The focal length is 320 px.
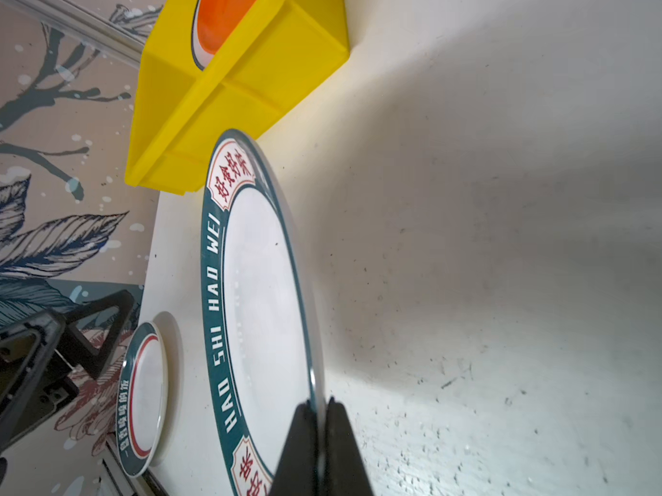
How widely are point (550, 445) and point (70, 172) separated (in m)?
0.777

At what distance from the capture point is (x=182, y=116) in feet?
1.083

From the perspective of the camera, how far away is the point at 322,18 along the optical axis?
264 mm

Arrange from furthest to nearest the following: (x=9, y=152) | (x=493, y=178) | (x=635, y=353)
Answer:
(x=9, y=152), (x=493, y=178), (x=635, y=353)

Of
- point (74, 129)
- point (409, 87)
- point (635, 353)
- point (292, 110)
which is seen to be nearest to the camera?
point (635, 353)

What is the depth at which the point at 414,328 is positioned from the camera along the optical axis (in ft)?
0.712

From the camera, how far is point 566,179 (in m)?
0.170

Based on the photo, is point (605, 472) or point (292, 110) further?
point (292, 110)

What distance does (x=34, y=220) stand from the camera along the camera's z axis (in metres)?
0.560

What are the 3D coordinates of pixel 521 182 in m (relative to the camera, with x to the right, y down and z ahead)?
(0.107, -0.035, 0.185)

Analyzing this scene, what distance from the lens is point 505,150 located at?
193 mm

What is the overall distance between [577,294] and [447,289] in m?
0.065

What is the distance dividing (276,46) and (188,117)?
126 millimetres

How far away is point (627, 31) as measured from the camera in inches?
6.31

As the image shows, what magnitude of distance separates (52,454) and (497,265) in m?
0.780

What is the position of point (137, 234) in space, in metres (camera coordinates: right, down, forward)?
(-0.413, -0.028, 0.678)

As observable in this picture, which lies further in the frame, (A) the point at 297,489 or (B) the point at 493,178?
(B) the point at 493,178

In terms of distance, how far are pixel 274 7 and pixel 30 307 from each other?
640 millimetres

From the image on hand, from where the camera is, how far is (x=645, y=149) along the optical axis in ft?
0.494

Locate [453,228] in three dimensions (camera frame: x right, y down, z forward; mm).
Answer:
(78, -12, 208)

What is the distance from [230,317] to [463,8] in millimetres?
256

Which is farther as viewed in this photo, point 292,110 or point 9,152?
point 9,152

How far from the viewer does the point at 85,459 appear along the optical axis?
0.608 meters
